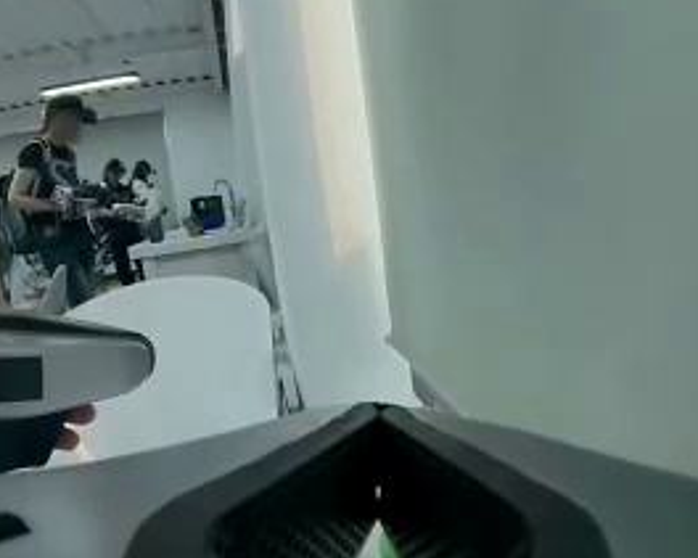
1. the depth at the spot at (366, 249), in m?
0.660 metres
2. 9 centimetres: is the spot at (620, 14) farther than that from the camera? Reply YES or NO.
YES
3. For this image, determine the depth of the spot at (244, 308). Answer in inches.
43.7 inches
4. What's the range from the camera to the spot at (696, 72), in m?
0.131 metres
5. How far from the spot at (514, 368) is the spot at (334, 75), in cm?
50.6 centimetres
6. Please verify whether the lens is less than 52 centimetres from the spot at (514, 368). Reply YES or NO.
YES
